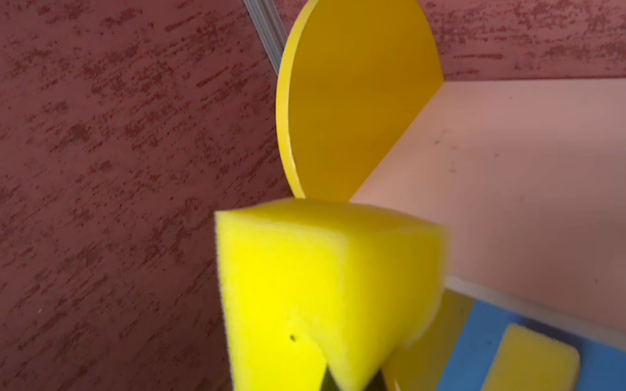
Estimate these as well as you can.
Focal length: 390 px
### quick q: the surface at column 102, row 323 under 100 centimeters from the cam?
Yes.

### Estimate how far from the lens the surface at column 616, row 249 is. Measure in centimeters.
About 18.5 centimeters from the camera.

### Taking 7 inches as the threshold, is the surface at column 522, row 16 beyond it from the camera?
Yes.

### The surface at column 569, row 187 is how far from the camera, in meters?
Depth: 0.221 meters.

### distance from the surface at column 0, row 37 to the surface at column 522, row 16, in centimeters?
Estimated: 58.1 centimeters.

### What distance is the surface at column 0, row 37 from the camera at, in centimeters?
About 45.9 centimeters from the camera.

